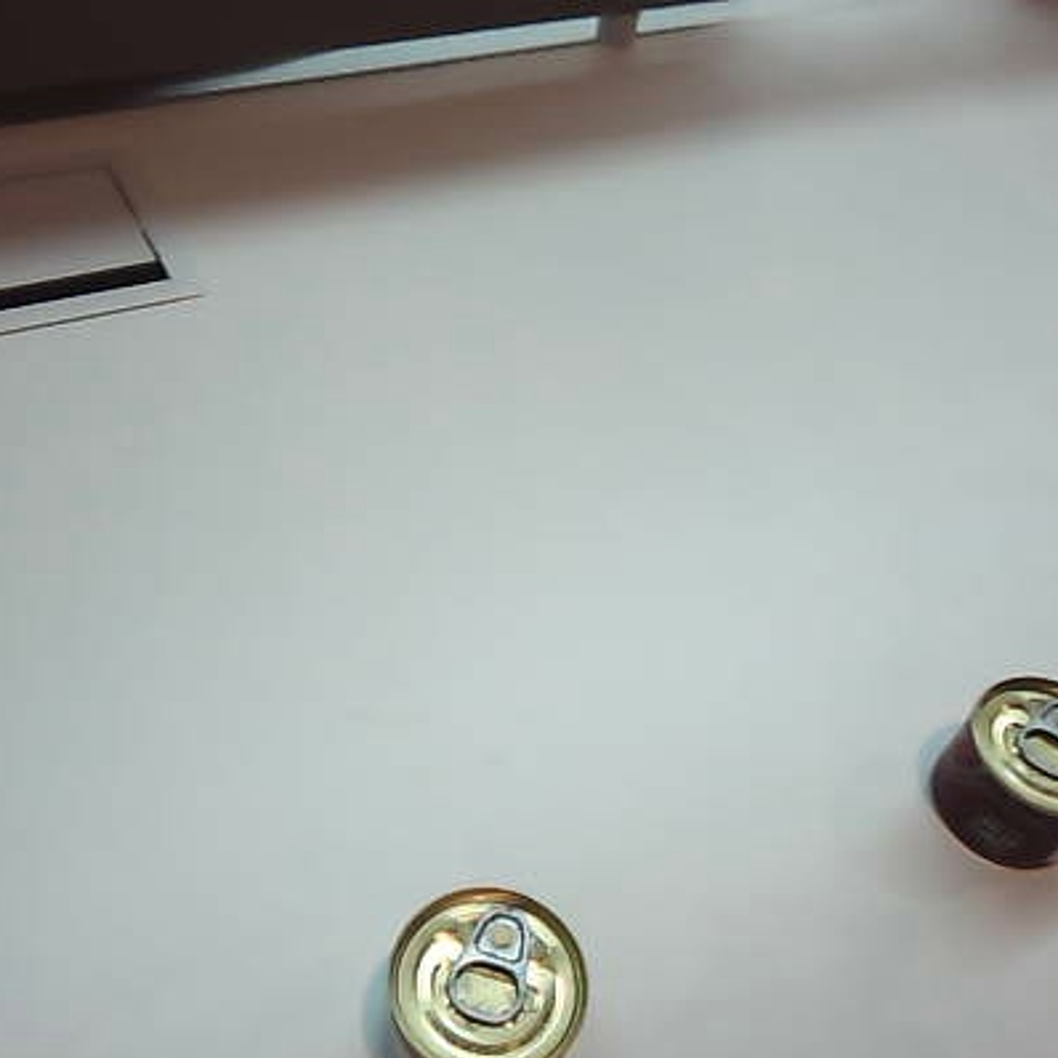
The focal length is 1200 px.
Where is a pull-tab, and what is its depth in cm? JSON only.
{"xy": [490, 971], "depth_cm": 32.2}
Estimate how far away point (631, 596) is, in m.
0.471
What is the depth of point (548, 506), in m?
0.496
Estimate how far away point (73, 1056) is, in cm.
34.0
